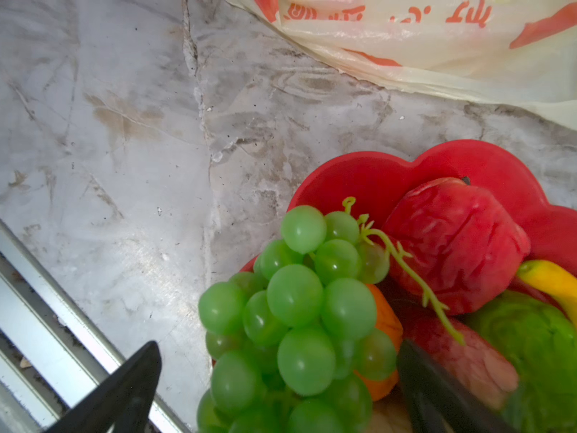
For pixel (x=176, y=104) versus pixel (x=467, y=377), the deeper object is pixel (x=176, y=104).
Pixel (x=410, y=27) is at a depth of sixteen centimetres.
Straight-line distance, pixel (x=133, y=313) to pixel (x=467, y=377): nineteen centimetres.
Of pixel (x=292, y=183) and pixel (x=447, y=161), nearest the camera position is pixel (x=447, y=161).
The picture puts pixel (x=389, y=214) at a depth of sixteen centimetres.
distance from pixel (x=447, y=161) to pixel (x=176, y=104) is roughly nineteen centimetres
